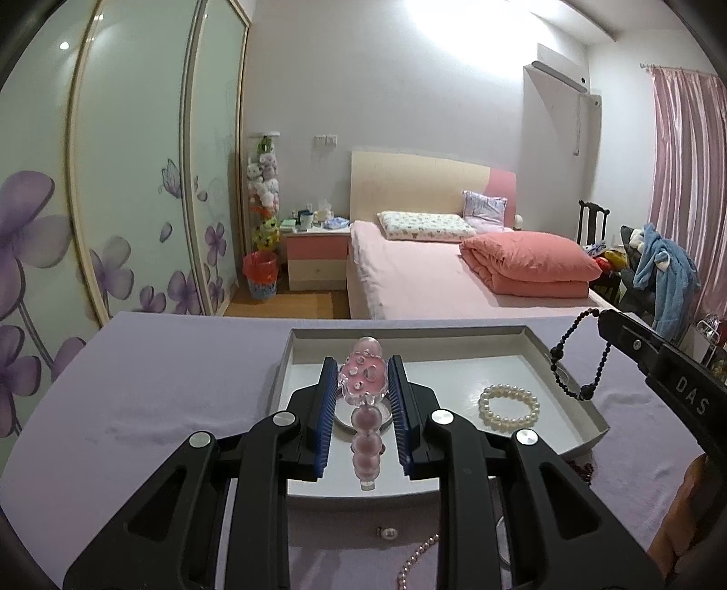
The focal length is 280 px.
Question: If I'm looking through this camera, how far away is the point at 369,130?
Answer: Approximately 1.874 m.

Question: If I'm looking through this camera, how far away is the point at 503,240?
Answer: Approximately 1.235 m.

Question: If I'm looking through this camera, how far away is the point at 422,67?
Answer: Approximately 1.646 m.

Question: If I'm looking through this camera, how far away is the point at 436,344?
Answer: Approximately 0.339 m.

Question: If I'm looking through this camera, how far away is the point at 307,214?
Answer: Approximately 1.948 m.

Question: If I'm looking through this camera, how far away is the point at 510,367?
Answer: Approximately 0.315 m.

